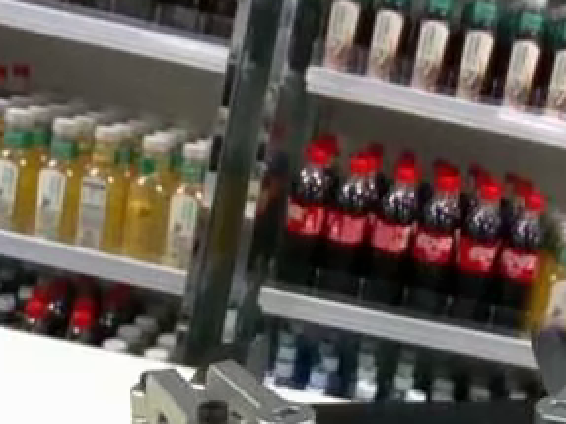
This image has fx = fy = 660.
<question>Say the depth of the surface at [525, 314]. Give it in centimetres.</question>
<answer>About 103.2 cm.</answer>
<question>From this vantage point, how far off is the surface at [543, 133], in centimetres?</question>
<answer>About 96.9 cm.</answer>
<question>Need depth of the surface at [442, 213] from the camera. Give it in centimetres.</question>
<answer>About 102.4 cm.</answer>
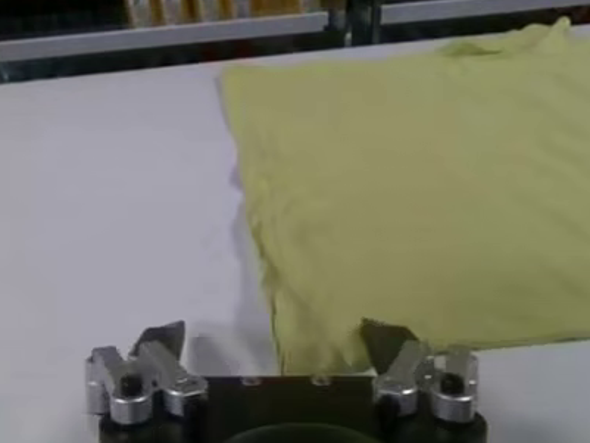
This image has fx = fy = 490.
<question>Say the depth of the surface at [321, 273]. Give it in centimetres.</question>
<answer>About 26.9 cm.</answer>
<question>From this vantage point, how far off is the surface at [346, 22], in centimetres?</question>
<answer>About 100.4 cm.</answer>
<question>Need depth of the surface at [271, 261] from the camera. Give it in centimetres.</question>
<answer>About 27.7 cm.</answer>
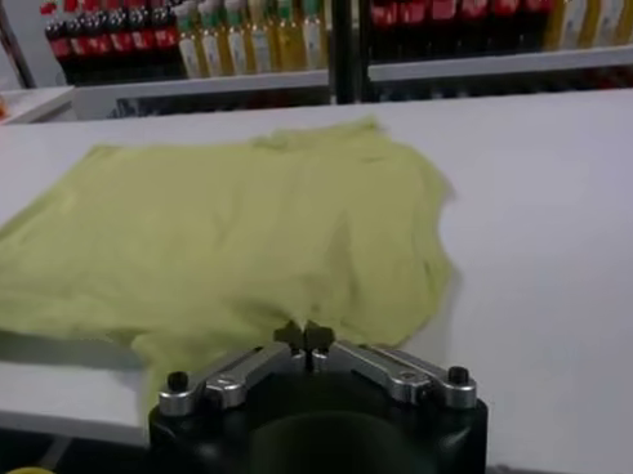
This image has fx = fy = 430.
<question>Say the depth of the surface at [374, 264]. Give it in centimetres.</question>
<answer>About 38.2 cm.</answer>
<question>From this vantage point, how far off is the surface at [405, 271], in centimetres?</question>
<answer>About 37.1 cm.</answer>
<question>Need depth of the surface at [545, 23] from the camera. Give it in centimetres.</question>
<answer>About 107.1 cm.</answer>
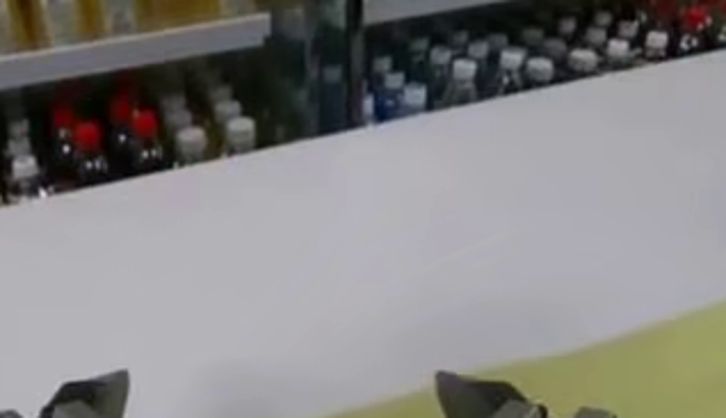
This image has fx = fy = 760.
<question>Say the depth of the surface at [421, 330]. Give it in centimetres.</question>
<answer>About 32.2 cm.</answer>
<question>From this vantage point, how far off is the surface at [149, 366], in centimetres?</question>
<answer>About 29.5 cm.</answer>
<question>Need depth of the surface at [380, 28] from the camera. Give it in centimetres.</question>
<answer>About 124.7 cm.</answer>
